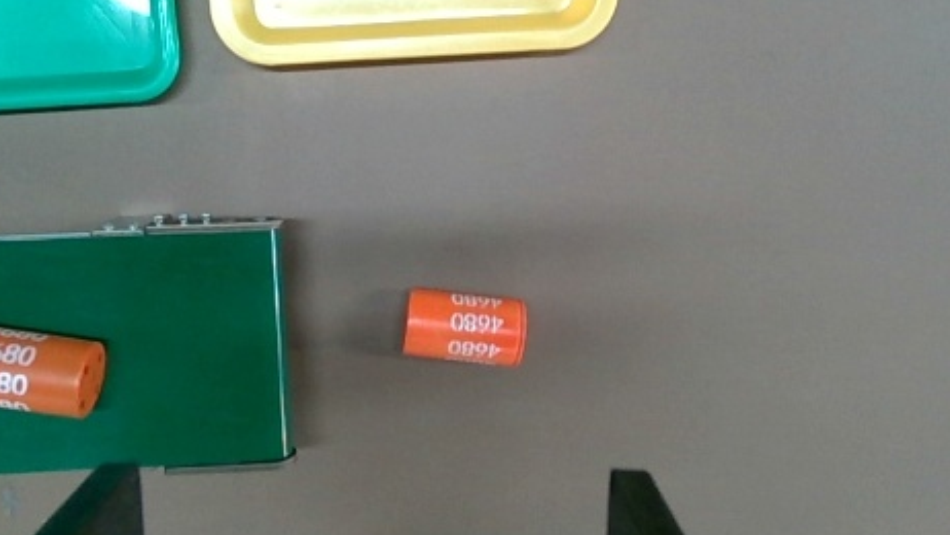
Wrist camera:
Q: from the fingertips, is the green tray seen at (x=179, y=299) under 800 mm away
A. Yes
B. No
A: A
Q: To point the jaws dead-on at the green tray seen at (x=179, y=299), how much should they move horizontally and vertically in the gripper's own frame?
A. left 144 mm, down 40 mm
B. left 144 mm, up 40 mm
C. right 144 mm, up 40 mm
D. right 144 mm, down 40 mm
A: A
